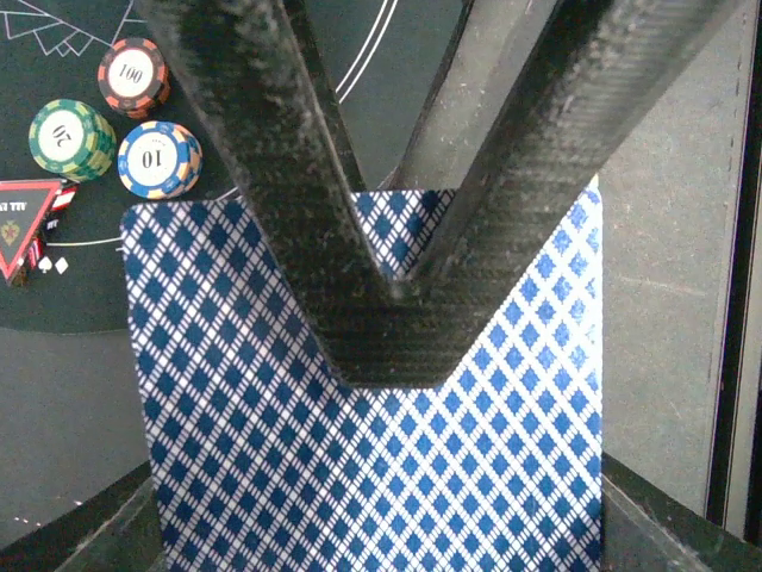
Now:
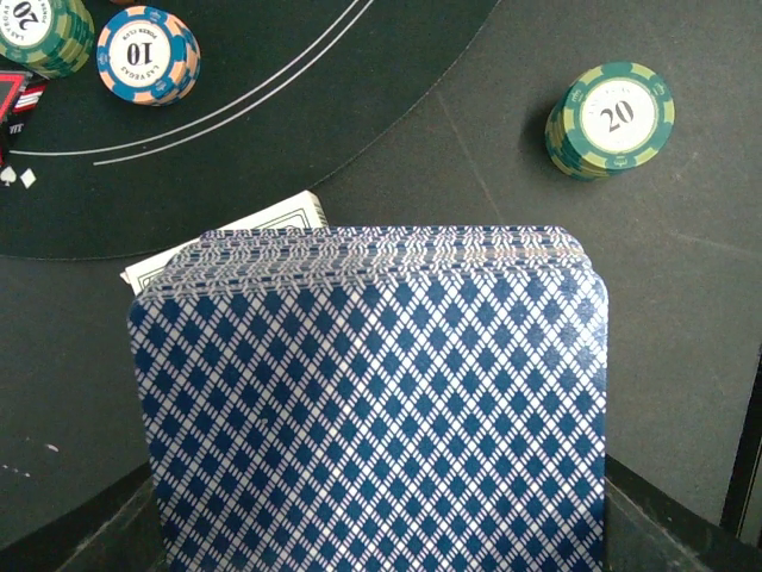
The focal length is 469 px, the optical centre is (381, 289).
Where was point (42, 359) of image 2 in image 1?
[72, 422]
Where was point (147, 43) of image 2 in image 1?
[158, 150]
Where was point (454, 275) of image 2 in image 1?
moved
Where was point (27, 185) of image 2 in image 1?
[61, 271]
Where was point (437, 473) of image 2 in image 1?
moved
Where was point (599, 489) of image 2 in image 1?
on the gripper
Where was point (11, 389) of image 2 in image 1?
[45, 451]
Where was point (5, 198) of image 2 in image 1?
[42, 283]
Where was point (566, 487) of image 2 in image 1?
moved
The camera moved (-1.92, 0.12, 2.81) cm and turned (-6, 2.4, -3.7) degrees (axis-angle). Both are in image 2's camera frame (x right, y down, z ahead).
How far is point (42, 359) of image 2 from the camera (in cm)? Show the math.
In image 1: (72, 422)
Lens distortion: small
With the camera's turn undone = (72, 422) rotated by (6, -2.4, 3.7) degrees = (44, 353)
Shift in y = 353 - 359 = -6 px, too small to triangulate
Estimated depth: about 23.0 cm
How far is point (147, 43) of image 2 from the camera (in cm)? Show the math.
In image 1: (158, 150)
Lens distortion: small
With the camera's turn undone = (158, 150) rotated by (6, -2.4, 3.7) degrees = (136, 75)
Shift in y = 75 - 43 = 32 px
Pixels from centre = 75 - 289 = -214 px
Depth = (focal length * move down - pixels from centre * move ahead) / shift = (469 * 0.12 - (-214) * 2.81) / 32 = (56.28 - (-601.34)) / 32 = 657.62 / 32 = 20.6 cm
